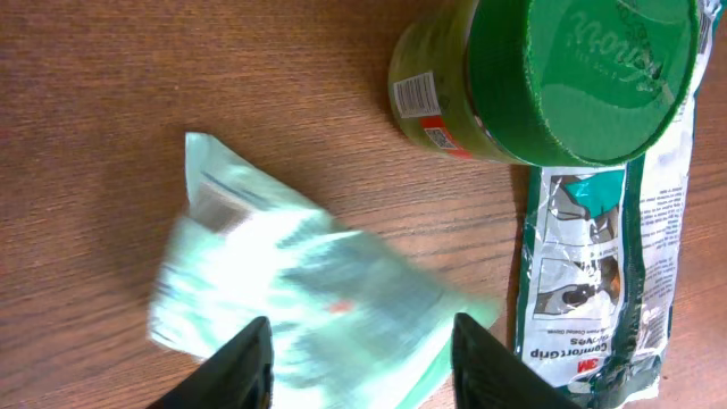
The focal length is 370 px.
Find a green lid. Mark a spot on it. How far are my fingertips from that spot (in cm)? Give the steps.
Where the fingertips would meet: at (360, 335), depth ~ 9.5 cm
Green lid: at (582, 63), depth ~ 9.8 cm
Forward = object depth - fingertip depth = 9.8 - 9.5 = 0.3 cm
Right of the fingertips ~ 5.9 cm
Down from the fingertips ~ -7.2 cm
Distance = sqrt(forward**2 + right**2 + down**2) = sqrt(0.3**2 + 5.9**2 + (-7.2)**2) = 9.3 cm
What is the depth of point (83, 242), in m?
0.138
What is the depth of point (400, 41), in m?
0.157
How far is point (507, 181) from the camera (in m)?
0.202
